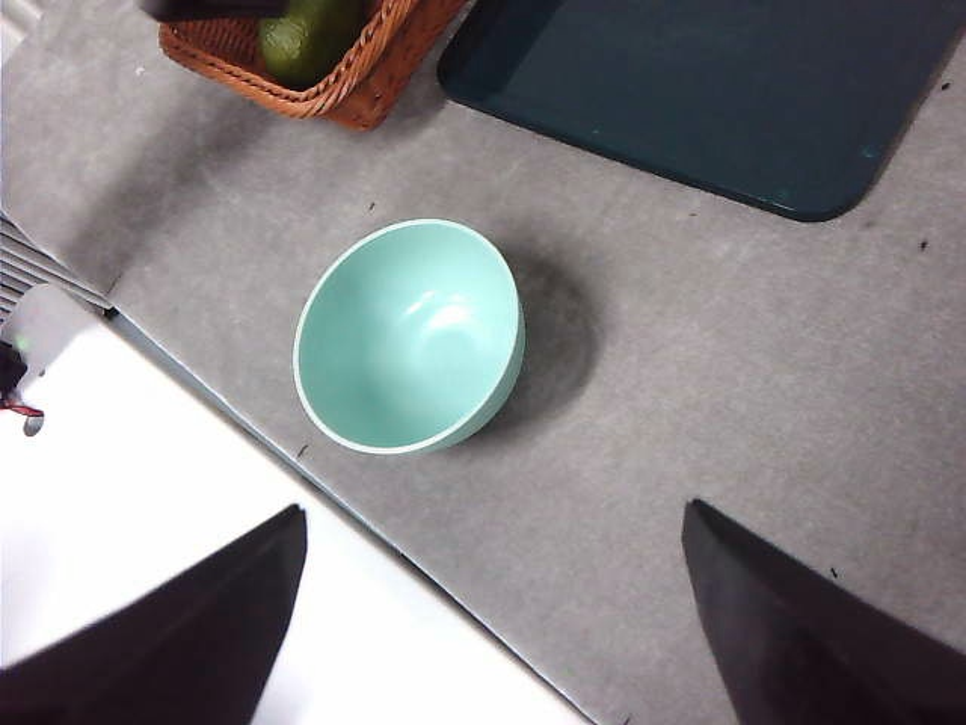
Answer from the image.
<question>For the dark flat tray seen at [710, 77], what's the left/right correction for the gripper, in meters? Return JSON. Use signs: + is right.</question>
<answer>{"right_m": 0.115}</answer>
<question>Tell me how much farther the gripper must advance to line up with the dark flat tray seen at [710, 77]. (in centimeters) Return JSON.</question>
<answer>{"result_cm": 29.3}</answer>
